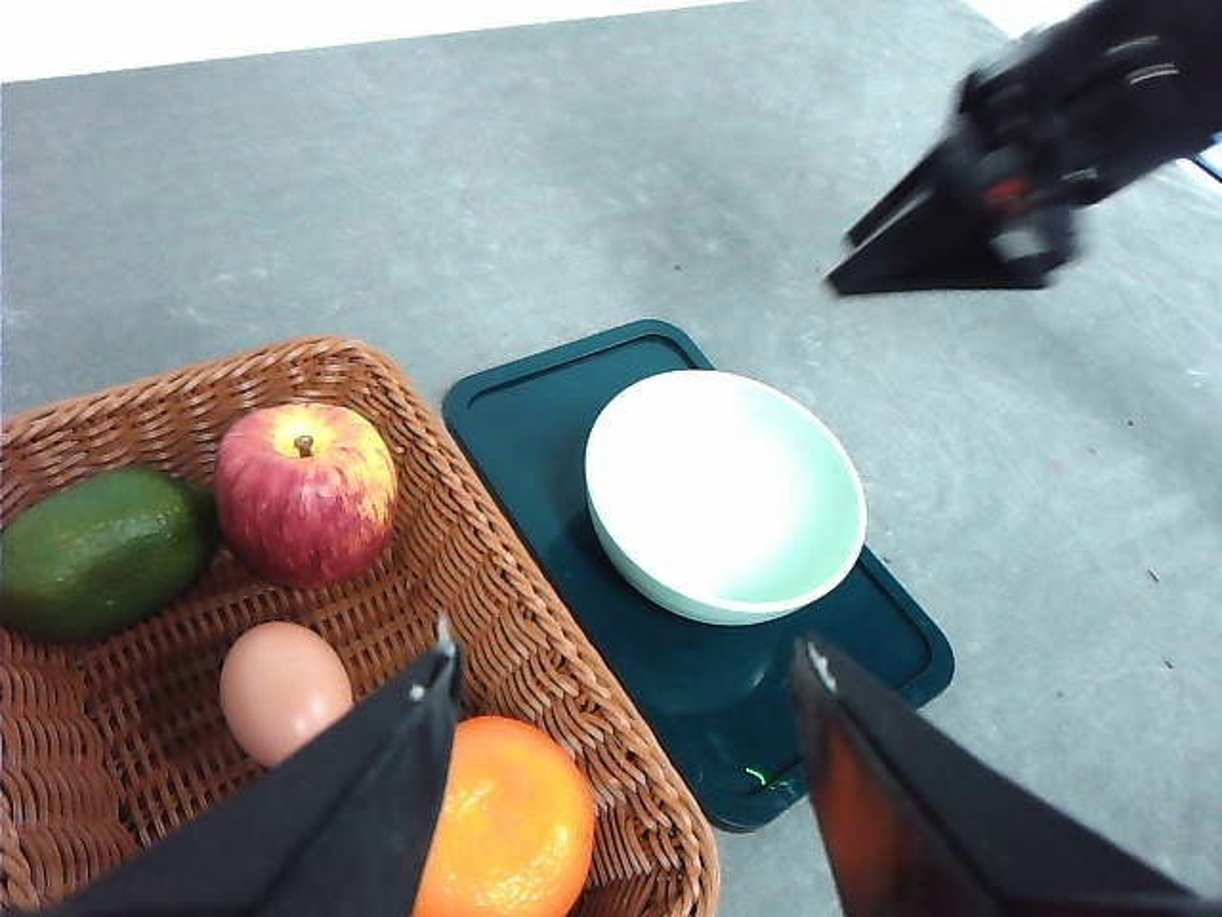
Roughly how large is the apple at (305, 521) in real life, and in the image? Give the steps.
Physical size ≈ 7.5 cm
Edge pixels: (305, 404), (305, 585)
Size in the image = 585 - 404 = 181 px
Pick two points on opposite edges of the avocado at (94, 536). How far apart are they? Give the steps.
Physical size ≈ 5.6 cm
Edge pixels: (70, 486), (136, 619)
Size in the image = √((136 - 70)² + (619 - 486)²) = 148 px
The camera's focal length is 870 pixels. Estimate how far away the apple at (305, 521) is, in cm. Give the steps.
Distance = focal length · physical size / size in the image = 870 · 7.5 / 181 = 36.0 cm
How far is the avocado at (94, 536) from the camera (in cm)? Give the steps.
Distance = focal length · physical size / size in the image = 870 · 5.6 / 148 = 32.9 cm
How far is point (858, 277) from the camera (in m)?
0.363
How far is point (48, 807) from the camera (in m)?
0.284
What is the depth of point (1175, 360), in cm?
66.4
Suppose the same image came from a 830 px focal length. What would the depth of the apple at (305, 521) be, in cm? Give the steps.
Distance = focal length · physical size / size in the image = 830 · 7.5 / 181 = 34.4 cm
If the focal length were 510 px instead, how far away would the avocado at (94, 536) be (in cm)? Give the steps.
Distance = focal length · physical size / size in the image = 510 · 5.6 / 148 = 19.3 cm
